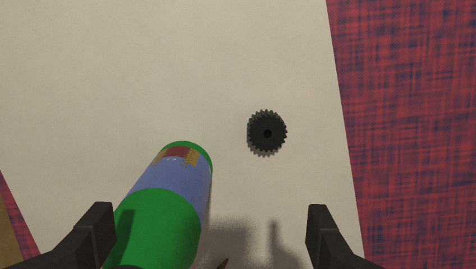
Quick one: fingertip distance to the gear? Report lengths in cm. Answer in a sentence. I'd put it at 13.6 cm.
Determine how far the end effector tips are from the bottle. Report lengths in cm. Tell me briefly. Close to 4.6 cm.
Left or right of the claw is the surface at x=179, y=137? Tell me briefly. Looks like left.
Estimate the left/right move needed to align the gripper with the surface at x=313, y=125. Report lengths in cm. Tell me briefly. Close to 7.7 cm to the right.
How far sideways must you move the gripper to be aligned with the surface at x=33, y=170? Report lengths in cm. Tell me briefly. For the surface at x=33, y=170: 17.4 cm to the left.
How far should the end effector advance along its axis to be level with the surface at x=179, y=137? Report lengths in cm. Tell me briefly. Looks like 14.9 cm.
